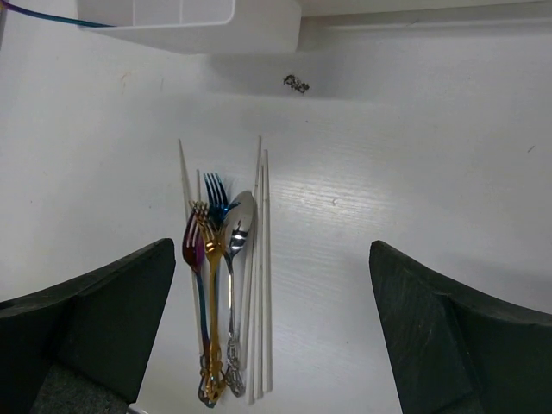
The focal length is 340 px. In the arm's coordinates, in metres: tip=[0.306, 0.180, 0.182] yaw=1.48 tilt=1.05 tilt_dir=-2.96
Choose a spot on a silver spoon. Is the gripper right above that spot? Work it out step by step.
Silver spoon: at (238, 220)
Where the gripper would land: (358, 246)
Offset right in the image: about -0.120 m
Offset up in the image: about 0.026 m
Image right, in the arm's axes = (cos(yaw), sin(yaw)) = (cos(1.48), sin(1.48)) = (0.091, 0.996)
Image up, in the arm's axes = (-sin(yaw), cos(yaw)) = (-0.996, 0.091)
Move = offset right * image right + offset up * image up = -0.120 * (0.091, 0.996) + 0.026 * (-0.996, 0.091) = (-0.037, -0.117) m
New position = tip + move = (0.306, 0.180) + (-0.037, -0.117) = (0.269, 0.063) m
Length of the move = sqrt((-0.037)^2 + (-0.117)^2) = 0.123 m
Lined up (within 0.02 m)? 0.123 >= 0.02, so no
